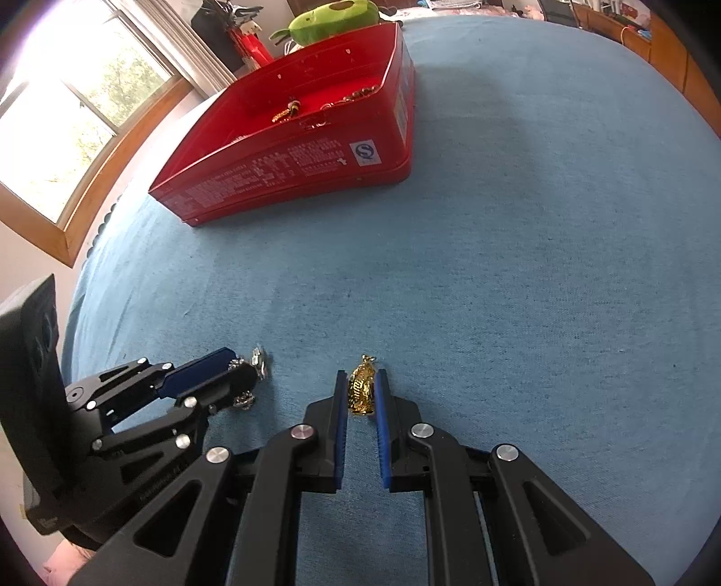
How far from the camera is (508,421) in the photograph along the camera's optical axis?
0.11 metres

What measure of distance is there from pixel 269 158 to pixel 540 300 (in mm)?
187

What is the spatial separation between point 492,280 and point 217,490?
0.477 ft

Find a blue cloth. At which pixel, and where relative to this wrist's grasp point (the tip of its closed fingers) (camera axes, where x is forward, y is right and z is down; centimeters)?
[517, 270], offset (0.0, 8.2, -5.6)

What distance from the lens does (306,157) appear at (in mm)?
161

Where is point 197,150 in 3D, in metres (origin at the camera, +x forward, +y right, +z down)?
(0.253, -0.196, -0.189)

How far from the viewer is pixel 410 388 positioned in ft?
0.43

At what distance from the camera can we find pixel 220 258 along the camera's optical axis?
0.21 metres

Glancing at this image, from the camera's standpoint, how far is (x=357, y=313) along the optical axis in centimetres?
15.3

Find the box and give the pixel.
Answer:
[315,148]

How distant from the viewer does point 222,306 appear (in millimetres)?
194

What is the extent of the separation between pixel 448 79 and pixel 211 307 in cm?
31.9

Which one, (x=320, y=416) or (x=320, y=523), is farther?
(x=320, y=523)

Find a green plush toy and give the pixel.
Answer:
[334, 16]

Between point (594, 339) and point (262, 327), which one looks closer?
point (594, 339)

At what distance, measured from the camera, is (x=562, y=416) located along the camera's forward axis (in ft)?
0.32

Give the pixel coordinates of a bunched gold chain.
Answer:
(361, 389)

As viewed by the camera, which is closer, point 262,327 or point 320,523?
point 320,523

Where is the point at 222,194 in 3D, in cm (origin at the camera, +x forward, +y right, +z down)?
(20.2, -11.8, -9.7)

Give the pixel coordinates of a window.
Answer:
(68, 126)

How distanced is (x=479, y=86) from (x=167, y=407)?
0.41 meters

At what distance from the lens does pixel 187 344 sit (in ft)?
0.64
